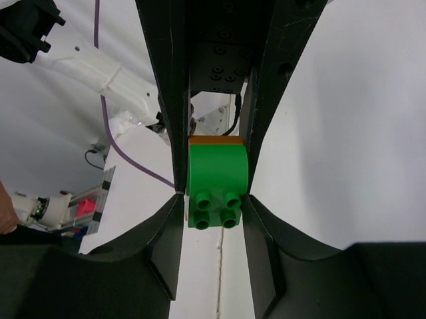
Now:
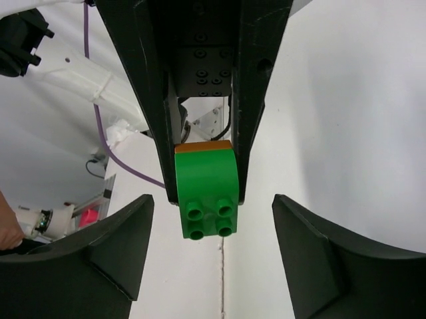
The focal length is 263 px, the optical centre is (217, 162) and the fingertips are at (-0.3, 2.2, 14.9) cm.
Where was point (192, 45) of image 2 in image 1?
[213, 41]
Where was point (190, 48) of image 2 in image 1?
[212, 43]
